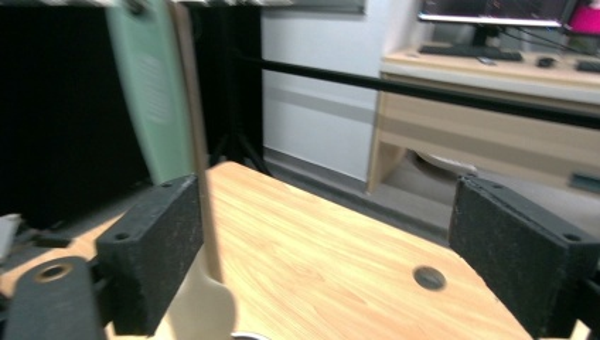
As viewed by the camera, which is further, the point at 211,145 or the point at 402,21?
the point at 211,145

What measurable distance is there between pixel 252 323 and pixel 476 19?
1.61m

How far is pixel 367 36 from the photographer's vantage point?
138.6 cm

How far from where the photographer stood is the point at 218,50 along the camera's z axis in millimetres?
1367

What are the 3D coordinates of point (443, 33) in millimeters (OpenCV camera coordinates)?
(884, -836, 1875)

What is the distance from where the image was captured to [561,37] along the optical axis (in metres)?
1.50

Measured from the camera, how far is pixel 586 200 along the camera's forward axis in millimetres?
1679

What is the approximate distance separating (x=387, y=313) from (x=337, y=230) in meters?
0.18

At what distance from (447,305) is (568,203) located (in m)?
1.73

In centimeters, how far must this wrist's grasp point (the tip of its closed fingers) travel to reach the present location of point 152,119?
6.8

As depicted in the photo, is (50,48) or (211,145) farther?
(211,145)

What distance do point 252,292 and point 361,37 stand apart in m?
1.28

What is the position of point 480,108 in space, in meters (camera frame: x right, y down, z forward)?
(0.577, -0.195, 0.976)

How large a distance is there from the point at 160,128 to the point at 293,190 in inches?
23.21

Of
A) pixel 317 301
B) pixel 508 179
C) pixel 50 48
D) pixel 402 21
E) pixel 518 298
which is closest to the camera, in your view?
pixel 518 298

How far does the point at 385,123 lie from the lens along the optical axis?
1523mm

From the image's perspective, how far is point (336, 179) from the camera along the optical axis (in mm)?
1789

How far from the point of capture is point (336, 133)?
1662mm

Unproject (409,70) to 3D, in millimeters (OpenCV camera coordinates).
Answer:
(474, -428, 1319)

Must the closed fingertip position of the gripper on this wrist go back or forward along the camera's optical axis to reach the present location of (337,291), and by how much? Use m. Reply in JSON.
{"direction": "forward", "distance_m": 0.355}

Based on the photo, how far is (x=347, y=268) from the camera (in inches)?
19.92

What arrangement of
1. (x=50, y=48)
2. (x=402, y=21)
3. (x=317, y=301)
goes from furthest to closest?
(x=402, y=21) → (x=50, y=48) → (x=317, y=301)

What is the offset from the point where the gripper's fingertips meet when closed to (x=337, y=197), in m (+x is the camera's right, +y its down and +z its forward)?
(0.199, 0.146, 1.574)

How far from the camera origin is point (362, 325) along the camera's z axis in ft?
1.38

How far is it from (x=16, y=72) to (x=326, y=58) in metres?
1.27

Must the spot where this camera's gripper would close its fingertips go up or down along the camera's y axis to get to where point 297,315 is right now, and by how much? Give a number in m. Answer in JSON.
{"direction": "down", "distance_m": 0.198}

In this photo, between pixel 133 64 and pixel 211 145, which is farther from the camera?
pixel 211 145
